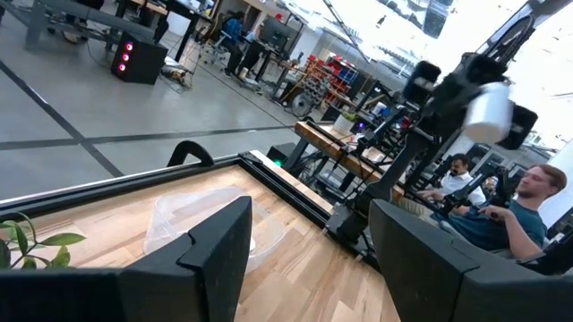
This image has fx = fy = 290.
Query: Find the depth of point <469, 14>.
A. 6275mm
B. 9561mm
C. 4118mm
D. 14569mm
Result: C.
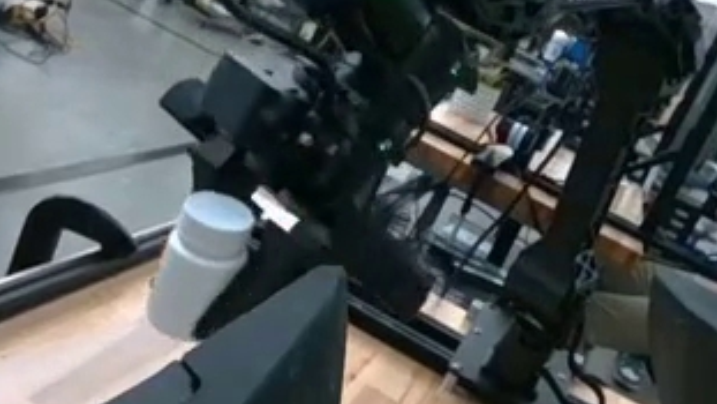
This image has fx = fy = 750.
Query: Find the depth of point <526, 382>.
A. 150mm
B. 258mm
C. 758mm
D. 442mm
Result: C.
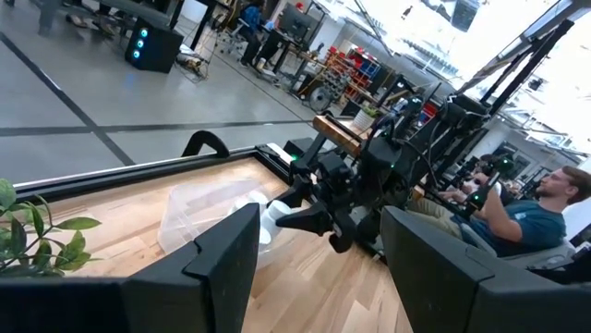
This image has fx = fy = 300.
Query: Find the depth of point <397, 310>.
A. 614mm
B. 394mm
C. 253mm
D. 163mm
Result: A.
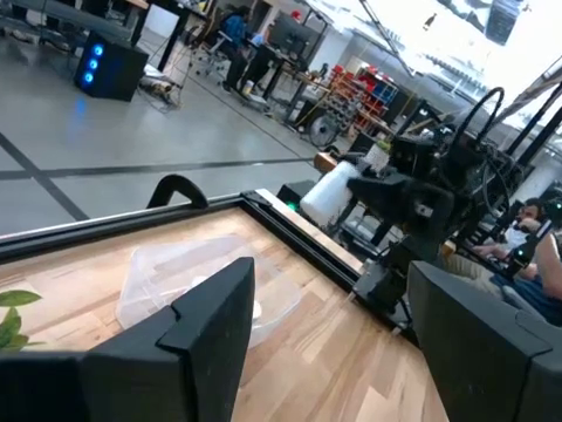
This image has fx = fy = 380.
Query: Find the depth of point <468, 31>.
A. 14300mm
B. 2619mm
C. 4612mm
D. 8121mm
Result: C.
